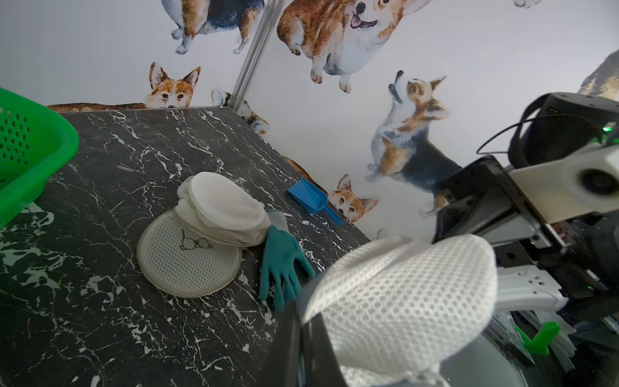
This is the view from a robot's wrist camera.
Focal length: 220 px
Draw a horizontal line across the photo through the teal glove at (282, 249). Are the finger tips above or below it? Below.
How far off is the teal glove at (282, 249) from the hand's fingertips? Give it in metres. 0.383 metres.
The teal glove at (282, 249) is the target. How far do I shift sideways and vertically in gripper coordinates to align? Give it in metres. 0.043 metres left, 0.232 metres down.
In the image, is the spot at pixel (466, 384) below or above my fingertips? Below.
